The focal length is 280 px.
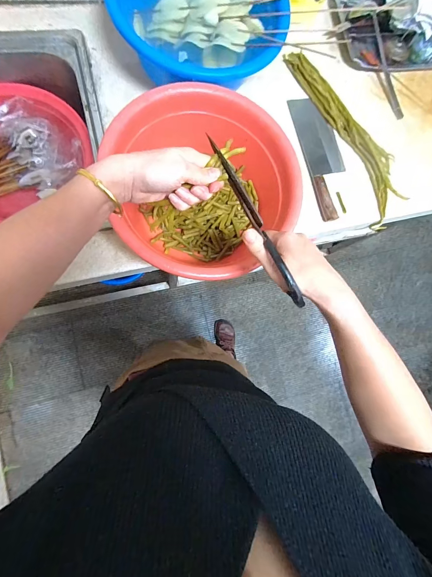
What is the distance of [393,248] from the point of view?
158.0 cm

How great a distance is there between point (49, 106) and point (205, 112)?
417 mm

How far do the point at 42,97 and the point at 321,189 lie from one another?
25.99 inches

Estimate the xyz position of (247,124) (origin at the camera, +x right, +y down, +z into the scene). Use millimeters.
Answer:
(54, -283, 486)

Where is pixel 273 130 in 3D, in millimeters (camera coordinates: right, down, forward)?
(98, -269, 479)

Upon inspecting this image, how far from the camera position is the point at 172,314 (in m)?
1.34

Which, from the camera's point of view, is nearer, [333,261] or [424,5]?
[424,5]

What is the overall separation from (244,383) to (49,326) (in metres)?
1.11

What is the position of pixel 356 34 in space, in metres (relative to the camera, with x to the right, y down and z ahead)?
(0.348, -0.628, 0.696)

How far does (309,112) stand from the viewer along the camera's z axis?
25.78 inches

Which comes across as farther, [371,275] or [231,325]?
[371,275]

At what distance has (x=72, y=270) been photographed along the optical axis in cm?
51.9

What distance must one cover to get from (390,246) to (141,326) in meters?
1.41

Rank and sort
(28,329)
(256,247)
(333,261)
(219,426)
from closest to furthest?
(219,426) → (256,247) → (28,329) → (333,261)

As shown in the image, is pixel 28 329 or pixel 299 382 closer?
pixel 28 329

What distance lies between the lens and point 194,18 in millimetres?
537

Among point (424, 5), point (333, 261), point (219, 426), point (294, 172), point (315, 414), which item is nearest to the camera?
point (219, 426)

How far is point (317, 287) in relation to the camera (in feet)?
1.01

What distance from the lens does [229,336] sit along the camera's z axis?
134.1 cm

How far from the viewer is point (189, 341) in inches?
36.14

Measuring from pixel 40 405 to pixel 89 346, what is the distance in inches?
11.98

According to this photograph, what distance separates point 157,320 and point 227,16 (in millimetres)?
1083

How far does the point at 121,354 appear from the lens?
1.30 meters
